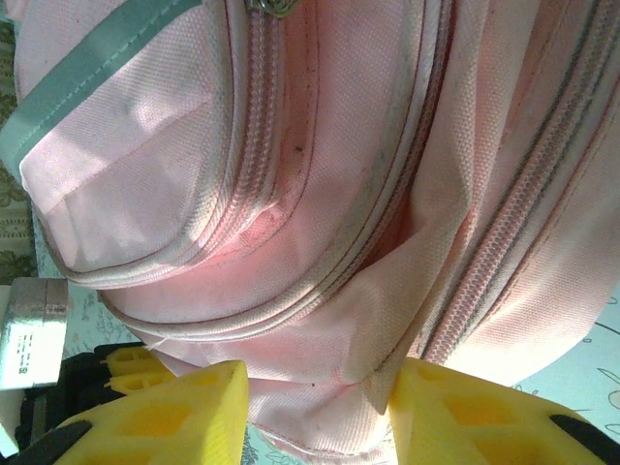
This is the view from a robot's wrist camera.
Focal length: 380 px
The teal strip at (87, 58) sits 3.7 in from the camera.
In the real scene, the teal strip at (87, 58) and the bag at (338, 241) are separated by 3.1 in, point to point.
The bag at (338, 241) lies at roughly 3.7 in from the camera.
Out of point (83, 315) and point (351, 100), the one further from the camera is point (83, 315).
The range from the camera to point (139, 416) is 2.7 in.
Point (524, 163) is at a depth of 3.3 in.
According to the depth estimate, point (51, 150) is 4.5 in from the camera.
